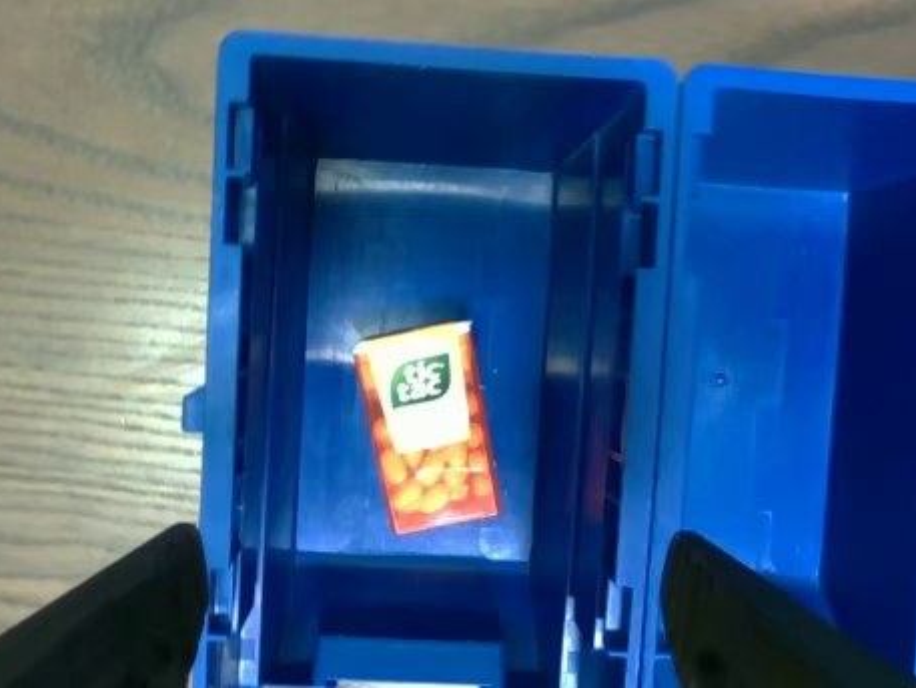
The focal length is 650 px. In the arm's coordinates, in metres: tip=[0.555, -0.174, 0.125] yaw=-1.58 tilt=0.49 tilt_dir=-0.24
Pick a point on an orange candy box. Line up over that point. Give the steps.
Orange candy box: at (433, 426)
Going straight down, the gripper lands at: (403, 451)
Error right in the picture: about 0.009 m
Error up in the picture: about 0.007 m
Picture right, in the arm's axes = (cos(yaw), sin(yaw)) = (cos(-1.58), sin(-1.58)) = (-0.009, -1.000)
Picture up, in the arm's axes = (-sin(yaw), cos(yaw)) = (1.000, -0.009)
Move = error right * picture right + error up * picture up = 0.009 * (-0.009, -1.000) + 0.007 * (1.000, -0.009) = (0.007, -0.009) m
Goal = tip + move = (0.555, -0.174) + (0.007, -0.009) = (0.562, -0.183) m
Length of the move = sqrt(0.007^2 + (-0.009)^2) = 0.011 m
Lined up before the move (within 0.02 m)? 0.011 < 0.02, so yes
